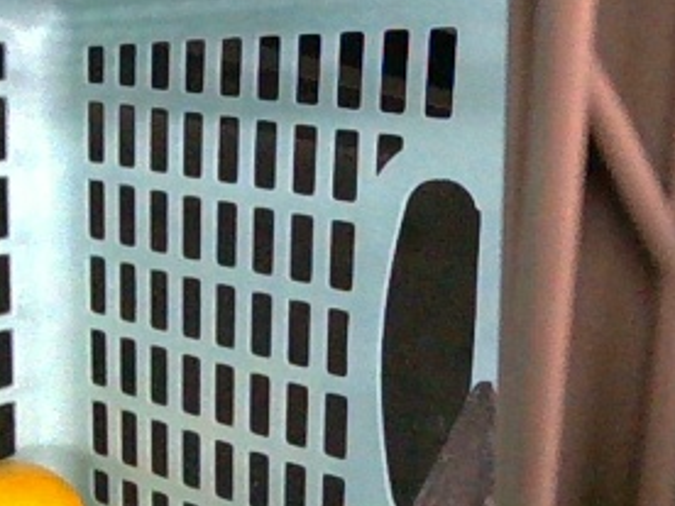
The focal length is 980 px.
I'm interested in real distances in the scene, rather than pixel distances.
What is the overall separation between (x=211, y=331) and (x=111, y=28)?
0.347ft

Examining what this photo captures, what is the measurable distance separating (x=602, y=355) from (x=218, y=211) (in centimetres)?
25.9

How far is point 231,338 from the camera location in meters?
0.33

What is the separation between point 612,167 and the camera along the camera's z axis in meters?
0.06

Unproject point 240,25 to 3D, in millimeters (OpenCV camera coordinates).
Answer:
(-28, -68, 291)

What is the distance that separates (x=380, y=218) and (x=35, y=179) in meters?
0.14

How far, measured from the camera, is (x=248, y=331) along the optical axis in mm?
319

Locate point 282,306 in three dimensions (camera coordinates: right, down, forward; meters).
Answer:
(-0.017, 0.017, 0.308)

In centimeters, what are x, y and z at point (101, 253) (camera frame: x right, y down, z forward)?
(-8.3, 0.0, 35.6)

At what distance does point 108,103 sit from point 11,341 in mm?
92

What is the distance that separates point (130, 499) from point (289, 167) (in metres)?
0.15

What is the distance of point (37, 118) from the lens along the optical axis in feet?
1.14

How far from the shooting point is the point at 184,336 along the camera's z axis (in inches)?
13.35

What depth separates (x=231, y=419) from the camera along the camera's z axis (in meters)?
0.33

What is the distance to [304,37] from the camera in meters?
0.28

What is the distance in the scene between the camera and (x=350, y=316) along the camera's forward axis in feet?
0.95

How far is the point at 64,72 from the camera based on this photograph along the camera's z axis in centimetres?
34.6

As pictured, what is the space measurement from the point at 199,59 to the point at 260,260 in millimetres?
65
